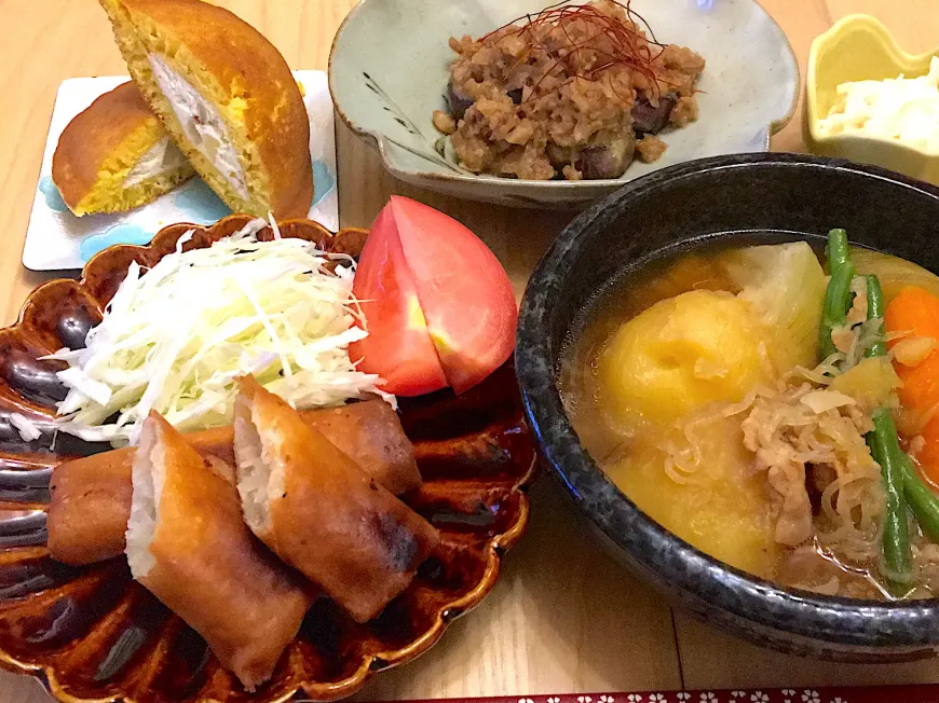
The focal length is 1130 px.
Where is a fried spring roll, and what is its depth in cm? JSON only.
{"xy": [109, 477], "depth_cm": 31.6}
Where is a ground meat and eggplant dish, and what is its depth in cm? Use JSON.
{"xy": [567, 94], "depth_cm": 40.6}
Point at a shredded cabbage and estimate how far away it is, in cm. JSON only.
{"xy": [218, 336], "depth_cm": 35.8}
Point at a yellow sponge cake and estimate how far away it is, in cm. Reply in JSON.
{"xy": [218, 96], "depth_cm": 37.7}
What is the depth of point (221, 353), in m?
0.36
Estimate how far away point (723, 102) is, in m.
0.43
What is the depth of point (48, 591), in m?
0.31
